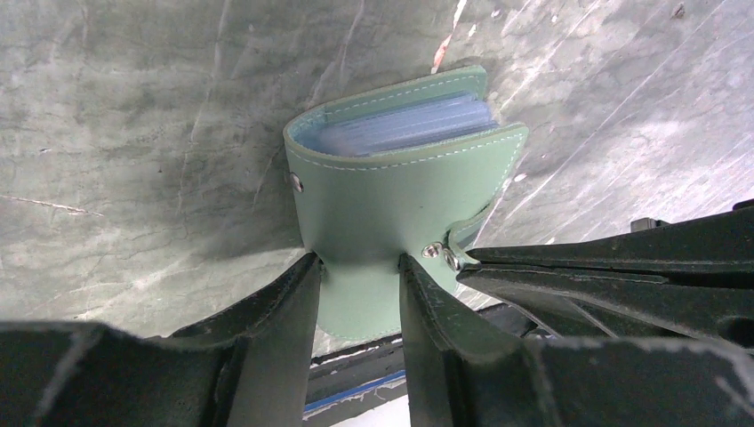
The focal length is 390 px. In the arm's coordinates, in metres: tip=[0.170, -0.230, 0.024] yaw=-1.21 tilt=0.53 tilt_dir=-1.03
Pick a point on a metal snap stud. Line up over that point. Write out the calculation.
Metal snap stud: pixel (431, 252)
Where the gripper would land: (360, 260)
Gap right in the picture ~ 0.025 m
Gap up in the picture ~ 0.006 m
Picture right, in the arm's axes = (cos(yaw), sin(yaw)) = (cos(-1.21), sin(-1.21)) = (0.353, -0.936)
Picture up, in the arm's axes = (-sin(yaw), cos(yaw)) = (0.936, 0.353)
Move = gap right * picture right + gap up * picture up = 0.025 * (0.353, -0.936) + 0.006 * (0.936, 0.353) = (0.014, -0.021) m
Target = tip + move = (0.170, -0.230) + (0.014, -0.021) = (0.184, -0.251) m
Distance to move = sqrt(0.014**2 + (-0.021)**2) = 0.025 m
Lined up before the move (within 0.02 m)? 0.025 >= 0.02, so no
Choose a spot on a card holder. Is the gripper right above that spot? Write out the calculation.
Card holder: pixel (392, 190)
Where the gripper would land: (360, 260)
Gap right in the picture ~ 0.007 m
Gap up in the picture ~ 0.042 m
Picture right, in the arm's axes = (cos(yaw), sin(yaw)) = (cos(-1.21), sin(-1.21)) = (0.353, -0.936)
Picture up, in the arm's axes = (-sin(yaw), cos(yaw)) = (0.936, 0.353)
Move = gap right * picture right + gap up * picture up = 0.007 * (0.353, -0.936) + 0.042 * (0.936, 0.353) = (0.042, 0.008) m
Target = tip + move = (0.170, -0.230) + (0.042, 0.008) = (0.212, -0.222) m
Distance to move = sqrt(0.042**2 + 0.008**2) = 0.043 m
Lined up (within 0.02 m)? 0.043 >= 0.02, so no
